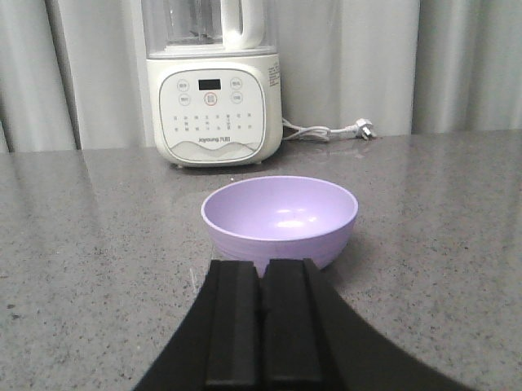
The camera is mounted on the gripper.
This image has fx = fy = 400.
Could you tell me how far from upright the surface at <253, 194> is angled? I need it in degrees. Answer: 32
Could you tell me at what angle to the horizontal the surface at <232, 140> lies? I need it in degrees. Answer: 87
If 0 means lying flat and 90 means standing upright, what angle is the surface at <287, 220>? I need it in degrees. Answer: 35
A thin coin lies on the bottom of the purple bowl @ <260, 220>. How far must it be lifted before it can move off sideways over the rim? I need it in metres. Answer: 0.044
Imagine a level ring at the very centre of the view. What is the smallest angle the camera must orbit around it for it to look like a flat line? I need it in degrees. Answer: 22
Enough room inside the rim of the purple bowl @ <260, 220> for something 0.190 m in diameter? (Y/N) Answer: N
